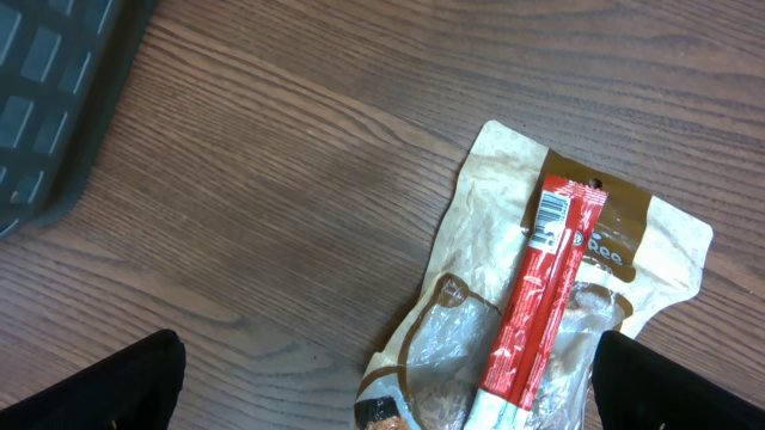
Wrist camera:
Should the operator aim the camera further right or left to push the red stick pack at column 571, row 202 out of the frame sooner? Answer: left
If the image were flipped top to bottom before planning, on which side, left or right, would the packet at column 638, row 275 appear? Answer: right
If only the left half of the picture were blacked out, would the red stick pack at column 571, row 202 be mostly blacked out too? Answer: no
